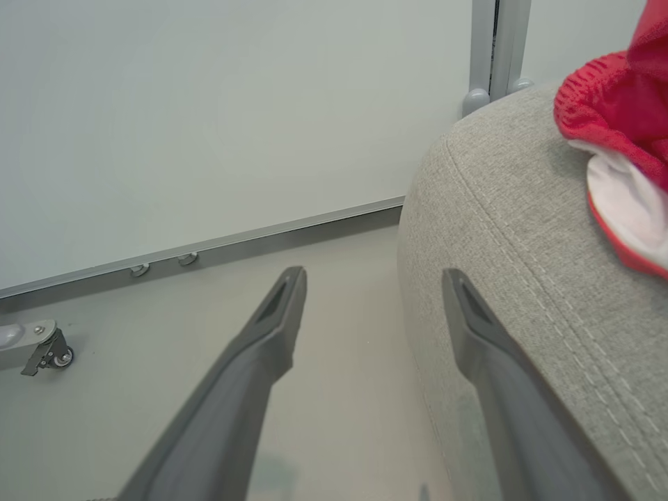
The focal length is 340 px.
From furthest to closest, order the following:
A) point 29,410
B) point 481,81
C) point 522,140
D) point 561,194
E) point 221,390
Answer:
point 29,410
point 481,81
point 522,140
point 561,194
point 221,390

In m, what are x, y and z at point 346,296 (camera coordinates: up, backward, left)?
(-0.076, -0.560, -0.021)

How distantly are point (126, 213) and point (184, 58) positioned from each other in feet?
0.895

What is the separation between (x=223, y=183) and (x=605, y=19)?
1.937 ft

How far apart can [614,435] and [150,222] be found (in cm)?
63.1

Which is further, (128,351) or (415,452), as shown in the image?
(128,351)

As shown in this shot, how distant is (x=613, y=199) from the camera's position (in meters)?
0.126

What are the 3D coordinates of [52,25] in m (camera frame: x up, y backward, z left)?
(0.253, -0.388, 0.317)

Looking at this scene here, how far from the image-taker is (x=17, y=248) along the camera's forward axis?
1.954 ft

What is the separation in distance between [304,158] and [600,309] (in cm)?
46.7

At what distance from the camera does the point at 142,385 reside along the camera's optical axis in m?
0.533

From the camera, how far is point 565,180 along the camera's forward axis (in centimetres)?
15.1

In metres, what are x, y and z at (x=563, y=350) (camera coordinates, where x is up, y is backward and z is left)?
(-0.037, -0.119, -0.085)

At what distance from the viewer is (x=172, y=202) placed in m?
0.563

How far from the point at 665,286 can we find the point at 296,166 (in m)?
0.485

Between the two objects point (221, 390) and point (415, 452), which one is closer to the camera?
point (221, 390)

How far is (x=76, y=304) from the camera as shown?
703 mm

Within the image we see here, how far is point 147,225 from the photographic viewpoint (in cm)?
58.9

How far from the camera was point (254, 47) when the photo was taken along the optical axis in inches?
16.62

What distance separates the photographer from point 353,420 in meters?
0.424

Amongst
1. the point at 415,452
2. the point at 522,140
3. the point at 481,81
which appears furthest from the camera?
the point at 481,81

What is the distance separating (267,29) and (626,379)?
1.537 ft
